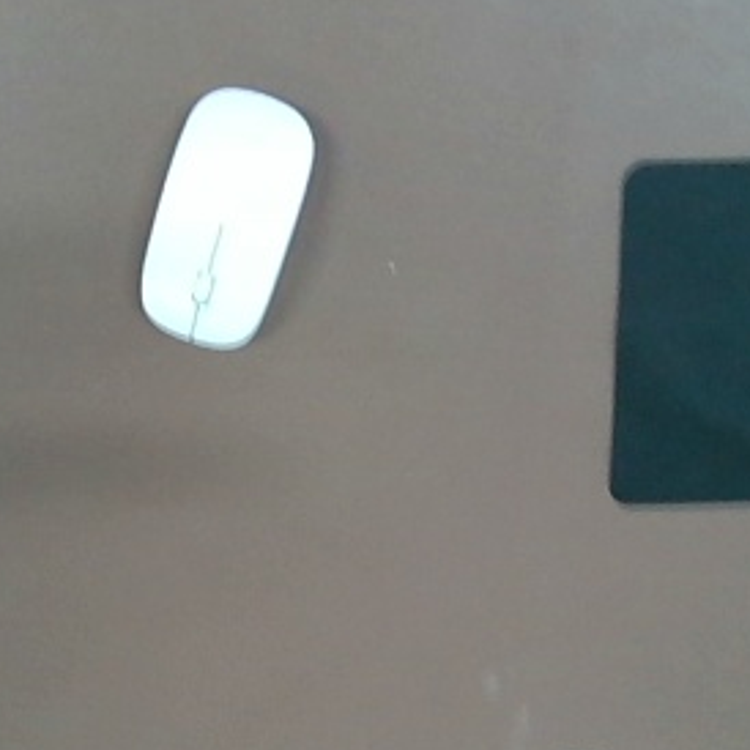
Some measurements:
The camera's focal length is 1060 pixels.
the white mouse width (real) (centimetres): 6
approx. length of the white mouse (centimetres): 11
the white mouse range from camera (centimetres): 46
